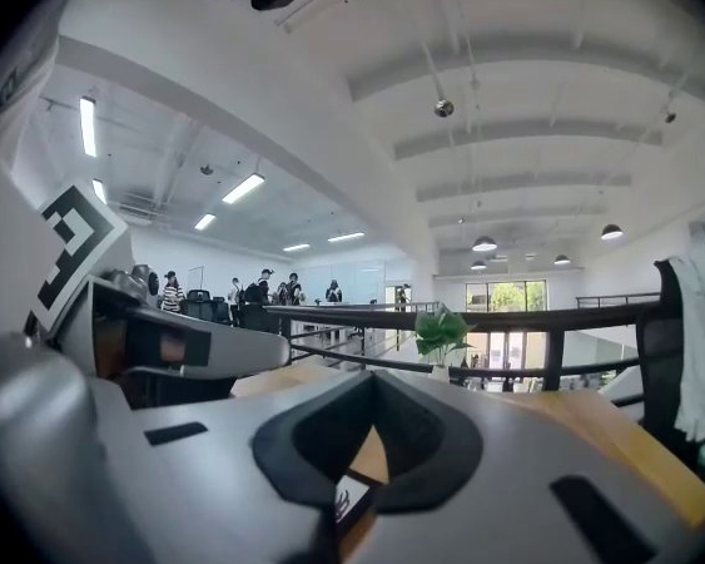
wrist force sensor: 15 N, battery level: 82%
Tell me the distance from the viewpoint to the small green plant at column 443, row 334. Tell me briefly.

Depth: 0.40 m.

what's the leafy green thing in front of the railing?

a small plant

Could you estimate how far the spot at pixel column 410, row 161 is from the camera? Answer in a sentence.

It's 3.03 m away.

Which object lies further away from the lens, the spot at pixel column 549, row 277 or the spot at pixel column 456, row 123? Tell me briefly.

Farther: the spot at pixel column 549, row 277

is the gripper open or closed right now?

it looks mostly closed, with the tips meeting and a small gap between the fingers.

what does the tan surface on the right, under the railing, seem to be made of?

it looks like it's made of wood.

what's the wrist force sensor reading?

the wrist force sensor reads 15 N.

